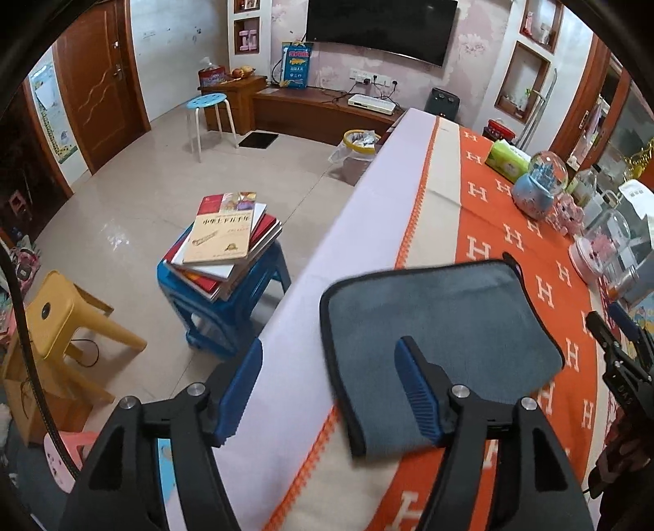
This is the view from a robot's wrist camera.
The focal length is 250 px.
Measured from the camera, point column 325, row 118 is 1.7 metres away.
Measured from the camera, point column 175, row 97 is 2.2 metres away.
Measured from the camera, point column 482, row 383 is 0.2 metres away.
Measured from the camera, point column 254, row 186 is 1.5 metres away.
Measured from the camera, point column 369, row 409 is 0.2 metres away.
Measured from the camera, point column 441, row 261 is 0.3 metres away.
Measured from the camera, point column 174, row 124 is 2.1 metres away.
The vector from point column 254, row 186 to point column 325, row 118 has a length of 0.8 metres.
